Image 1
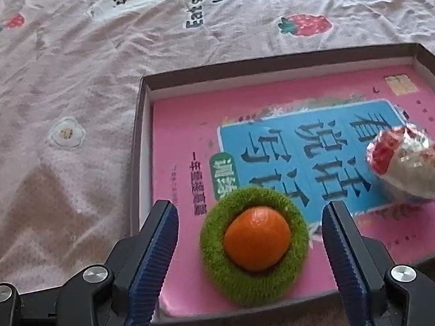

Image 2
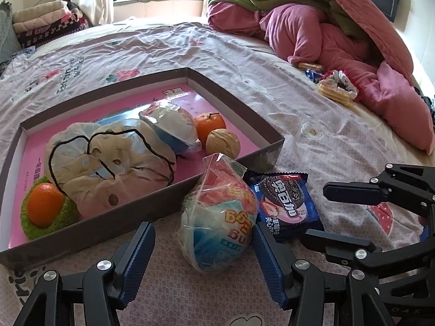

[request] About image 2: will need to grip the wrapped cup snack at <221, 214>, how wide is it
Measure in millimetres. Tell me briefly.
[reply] 45 mm or so.
